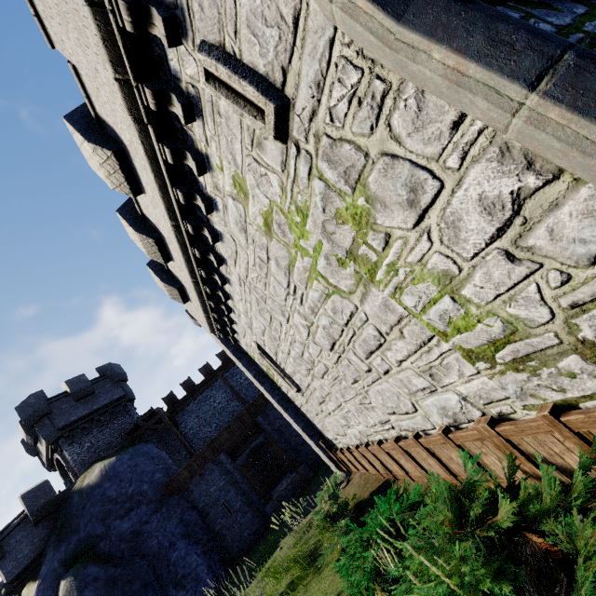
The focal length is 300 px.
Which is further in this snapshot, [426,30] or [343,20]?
[343,20]

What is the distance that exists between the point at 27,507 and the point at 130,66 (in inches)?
945

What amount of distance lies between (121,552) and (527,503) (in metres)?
19.9

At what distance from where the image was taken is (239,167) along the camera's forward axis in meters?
4.68

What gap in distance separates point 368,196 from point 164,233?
7445mm

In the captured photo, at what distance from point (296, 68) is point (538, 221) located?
255 centimetres

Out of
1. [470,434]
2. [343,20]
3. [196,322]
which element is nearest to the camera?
[343,20]

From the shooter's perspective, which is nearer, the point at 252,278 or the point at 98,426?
the point at 252,278

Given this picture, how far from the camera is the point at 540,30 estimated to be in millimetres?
1696

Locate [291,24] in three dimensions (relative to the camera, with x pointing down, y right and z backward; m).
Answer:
(-2.45, -0.05, -2.68)

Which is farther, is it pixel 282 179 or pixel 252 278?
pixel 252 278

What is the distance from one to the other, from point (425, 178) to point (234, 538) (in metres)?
20.7

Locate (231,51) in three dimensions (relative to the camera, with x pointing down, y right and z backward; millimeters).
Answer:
(-2793, -755, -3379)

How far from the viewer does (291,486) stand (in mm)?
16672

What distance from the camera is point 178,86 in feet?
15.0

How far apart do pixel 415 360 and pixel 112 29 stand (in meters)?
6.40

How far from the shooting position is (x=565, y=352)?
105 inches

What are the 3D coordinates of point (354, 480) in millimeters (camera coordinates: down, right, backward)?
(6251, 1925, -10180)

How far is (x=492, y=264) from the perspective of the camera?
8.76 ft

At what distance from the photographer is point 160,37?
3922 mm

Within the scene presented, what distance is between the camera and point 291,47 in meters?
2.81

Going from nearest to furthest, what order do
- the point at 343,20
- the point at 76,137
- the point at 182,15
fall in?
1. the point at 343,20
2. the point at 182,15
3. the point at 76,137

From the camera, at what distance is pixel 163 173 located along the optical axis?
20.5 feet
